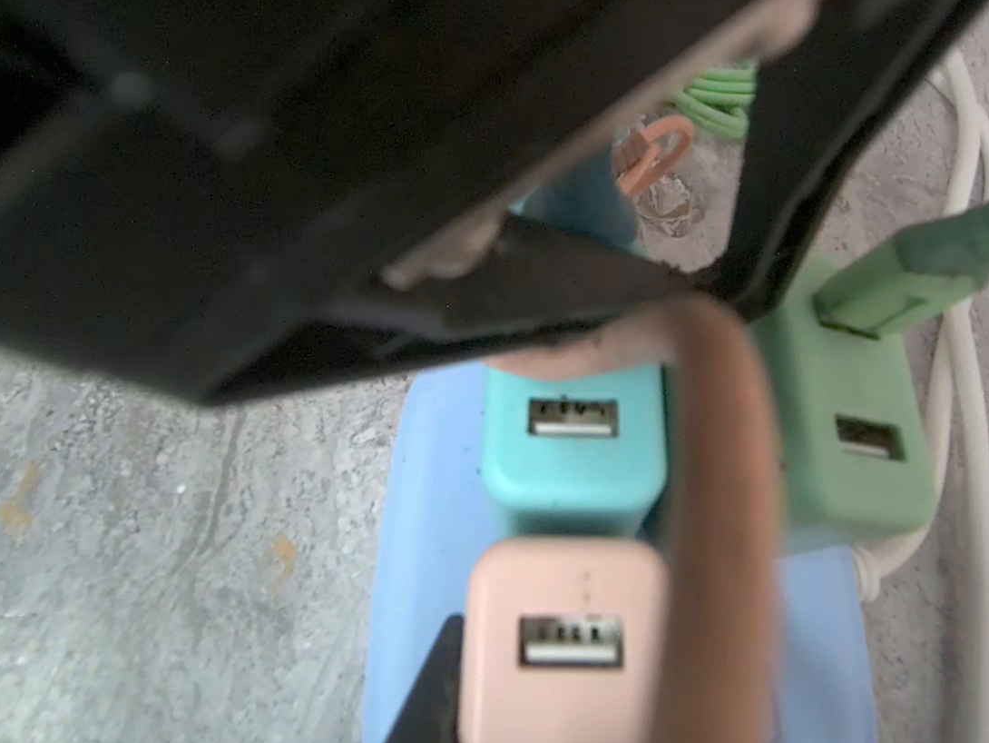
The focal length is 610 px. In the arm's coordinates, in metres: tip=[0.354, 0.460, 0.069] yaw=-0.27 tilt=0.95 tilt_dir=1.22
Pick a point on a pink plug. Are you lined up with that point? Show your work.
Pink plug: pixel (559, 670)
Where the gripper would land if lowered vertically: (540, 644)
Offset right in the picture ≈ -0.001 m
Offset up in the picture ≈ -0.002 m
Picture right, in the arm's axes = (cos(yaw), sin(yaw)) = (cos(-0.27), sin(-0.27)) = (0.964, -0.267)
Picture up, in the arm's axes = (-sin(yaw), cos(yaw)) = (0.267, 0.964)
Move = offset right * picture right + offset up * picture up = -0.001 * (0.964, -0.267) + (-0.002) * (0.267, 0.964) = (-0.001, -0.002) m
Goal = tip + move = (0.354, 0.460) + (-0.001, -0.002) = (0.353, 0.458) m
Distance to move = sqrt((-0.001)^2 + (-0.002)^2) = 0.002 m
Lined up (within 0.02 m)? 0.002 < 0.02, so yes
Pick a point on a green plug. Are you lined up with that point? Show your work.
Green plug: pixel (852, 424)
Where the gripper would land if lowered vertically: (540, 644)
Offset right in the picture ≈ 0.041 m
Offset up in the picture ≈ 0.025 m
Picture right, in the arm's axes = (cos(yaw), sin(yaw)) = (cos(-0.27), sin(-0.27)) = (0.964, -0.267)
Picture up, in the arm's axes = (-sin(yaw), cos(yaw)) = (0.267, 0.964)
Move = offset right * picture right + offset up * picture up = 0.041 * (0.964, -0.267) + 0.025 * (0.267, 0.964) = (0.046, 0.013) m
Goal = tip + move = (0.354, 0.460) + (0.046, 0.013) = (0.400, 0.473) m
Distance to move = sqrt(0.046^2 + 0.013^2) = 0.048 m
Lined up (within 0.02 m)? 0.048 >= 0.02, so no
